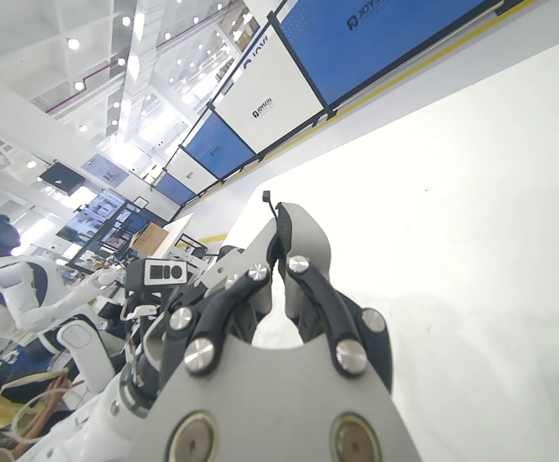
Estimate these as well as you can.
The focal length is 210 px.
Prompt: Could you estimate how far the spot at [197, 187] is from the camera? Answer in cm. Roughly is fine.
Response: The spot at [197, 187] sits about 391 centimetres away.

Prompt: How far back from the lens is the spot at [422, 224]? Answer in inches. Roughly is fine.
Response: Its depth is about 10 inches.

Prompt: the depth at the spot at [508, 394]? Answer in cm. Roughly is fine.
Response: Estimated at 14 centimetres.

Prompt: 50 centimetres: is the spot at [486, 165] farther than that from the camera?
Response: no

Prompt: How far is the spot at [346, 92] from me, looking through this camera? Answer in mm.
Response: 2027 millimetres from the camera.

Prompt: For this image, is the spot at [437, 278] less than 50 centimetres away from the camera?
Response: yes

